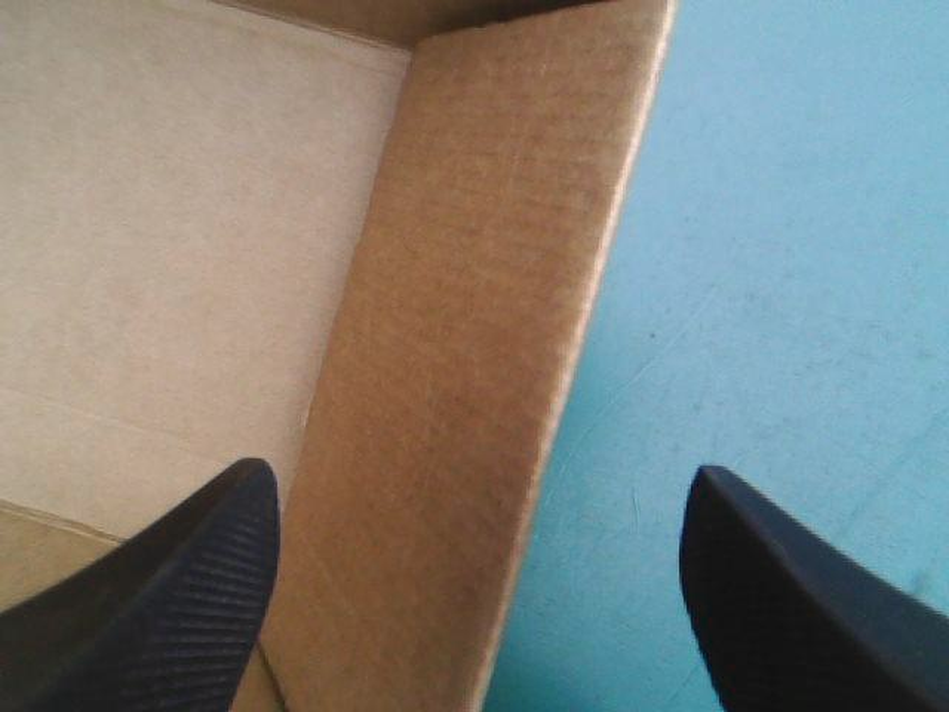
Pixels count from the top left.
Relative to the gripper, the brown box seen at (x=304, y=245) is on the left.
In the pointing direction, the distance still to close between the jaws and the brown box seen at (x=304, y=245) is 5.2 inches.
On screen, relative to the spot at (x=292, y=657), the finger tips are higher.
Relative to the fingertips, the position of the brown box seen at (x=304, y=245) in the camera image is higher.
